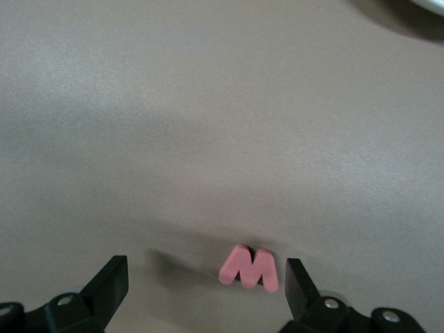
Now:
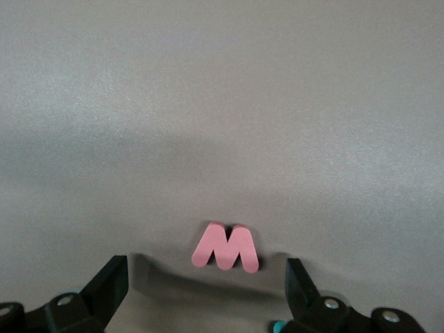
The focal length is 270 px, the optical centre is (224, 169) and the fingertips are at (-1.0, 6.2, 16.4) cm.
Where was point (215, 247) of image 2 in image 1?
[240, 268]
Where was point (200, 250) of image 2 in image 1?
[227, 270]
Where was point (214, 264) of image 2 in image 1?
[239, 282]
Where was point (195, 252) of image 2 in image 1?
[222, 271]
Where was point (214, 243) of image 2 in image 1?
[239, 265]
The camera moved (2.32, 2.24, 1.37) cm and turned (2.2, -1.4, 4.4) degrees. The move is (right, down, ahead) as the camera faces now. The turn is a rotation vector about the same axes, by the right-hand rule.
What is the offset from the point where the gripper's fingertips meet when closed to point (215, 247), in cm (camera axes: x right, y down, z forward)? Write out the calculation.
Match in image 1: (240, 268)
Lens distortion: small
Without the rotation = (240, 268) rotated by (-2.2, 1.4, -4.4) degrees = (255, 278)
Parallax in x = 255 - 215 = 40 px
Pixels from centre = 255 - 224 = 31 px
Depth = (focal length · move right - pixels from centre · move ahead) / parallax = (270 · 2.32 - 31 · 1.37) / 40 = (626.4 - 42.47) / 40 = 583.93 / 40 = 14.6 cm
Right of the camera = (x - centre x) · depth / focal length = (215 - 224) · 14.6 / 270 = -0.5 cm
Down from the camera = (y - centre y) · depth / focal length = (247 - 169) · 14.6 / 270 = 4.2 cm
Offset = (right, down, depth) - fingertips = (-0.5, 4.2, 14.6) - (-1.0, 6.2, 16.4) = (0.5, -2.0, -1.8) cm
Would closing now pinch that exact spot? no
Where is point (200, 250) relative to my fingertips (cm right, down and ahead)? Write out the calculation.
Match in image 1: (227, 270)
Lens distortion: small
Without the rotation = (227, 270) rotated by (-2.2, 1.4, -4.4) degrees = (242, 281)
Parallax in x = 242 - 200 = 42 px
Pixels from centre = 242 - 224 = 18 px
Depth = (focal length · move right - pixels from centre · move ahead) / parallax = (270 · 2.32 - 18 · 1.37) / 42 = (626.4 - 24.66) / 42 = 601.74 / 42 = 14.3 cm
Right of the camera = (x - centre x) · depth / focal length = (200 - 224) · 14.3 / 270 = -1.3 cm
Down from the camera = (y - centre y) · depth / focal length = (250 - 169) · 14.3 / 270 = 4.3 cm
Offset = (right, down, depth) - fingertips = (-1.3, 4.3, 14.3) - (-1.0, 6.2, 16.4) = (-0.3, -1.9, -2.1) cm
Would closing now pinch that exact spot? no
